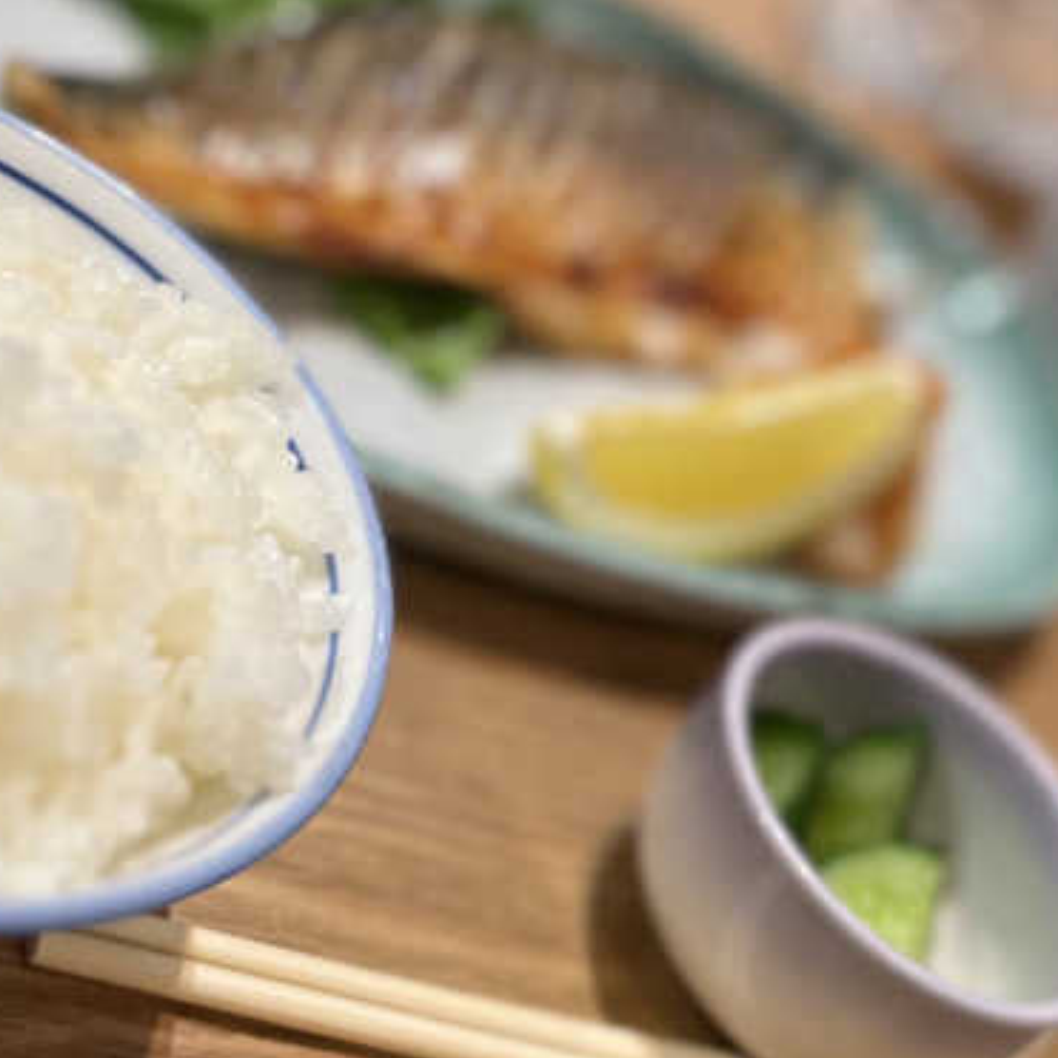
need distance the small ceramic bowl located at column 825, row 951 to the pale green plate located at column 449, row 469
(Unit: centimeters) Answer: 12.0
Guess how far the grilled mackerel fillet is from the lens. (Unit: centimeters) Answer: 51.7
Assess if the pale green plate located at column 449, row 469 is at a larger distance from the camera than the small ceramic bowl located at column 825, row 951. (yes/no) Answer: yes
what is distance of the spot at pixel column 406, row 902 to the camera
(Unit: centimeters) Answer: 40.2
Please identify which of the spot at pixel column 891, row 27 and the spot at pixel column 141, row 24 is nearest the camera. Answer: spot at pixel column 141, row 24
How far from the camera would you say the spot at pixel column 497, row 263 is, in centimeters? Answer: 50.4
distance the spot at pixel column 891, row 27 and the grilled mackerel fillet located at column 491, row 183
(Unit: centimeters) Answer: 20.6
